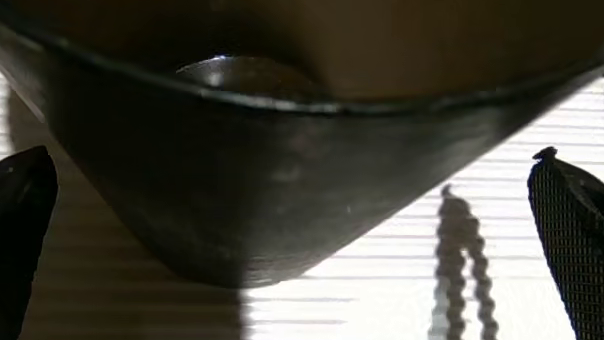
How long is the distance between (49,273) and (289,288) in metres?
0.055

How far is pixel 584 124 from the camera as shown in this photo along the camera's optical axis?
178 millimetres

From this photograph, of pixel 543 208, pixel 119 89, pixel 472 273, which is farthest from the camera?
pixel 472 273

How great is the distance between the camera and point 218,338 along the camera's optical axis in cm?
14.2

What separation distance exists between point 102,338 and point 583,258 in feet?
0.317

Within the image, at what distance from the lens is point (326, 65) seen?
0.151 meters

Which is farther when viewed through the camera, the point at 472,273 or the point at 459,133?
the point at 472,273

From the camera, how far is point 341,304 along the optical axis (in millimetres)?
149

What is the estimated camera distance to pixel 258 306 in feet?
0.479

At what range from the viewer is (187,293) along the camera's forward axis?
145 mm

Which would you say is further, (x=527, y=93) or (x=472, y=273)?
(x=472, y=273)

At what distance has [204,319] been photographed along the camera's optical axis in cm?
14.3

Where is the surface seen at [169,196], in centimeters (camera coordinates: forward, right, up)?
(6.9, -1.4, -0.3)

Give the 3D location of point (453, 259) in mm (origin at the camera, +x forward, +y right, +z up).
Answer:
(158, 36, -21)

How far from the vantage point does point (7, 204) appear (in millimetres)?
96

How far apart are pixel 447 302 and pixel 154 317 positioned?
6.8 cm

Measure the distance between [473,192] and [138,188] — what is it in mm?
112

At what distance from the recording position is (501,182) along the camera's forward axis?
167 mm

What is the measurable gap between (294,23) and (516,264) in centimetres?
7.8

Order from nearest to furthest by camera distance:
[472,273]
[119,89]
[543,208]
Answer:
1. [119,89]
2. [543,208]
3. [472,273]

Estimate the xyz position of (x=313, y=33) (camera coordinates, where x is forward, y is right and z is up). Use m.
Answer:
(0.146, 0.002, 0.030)
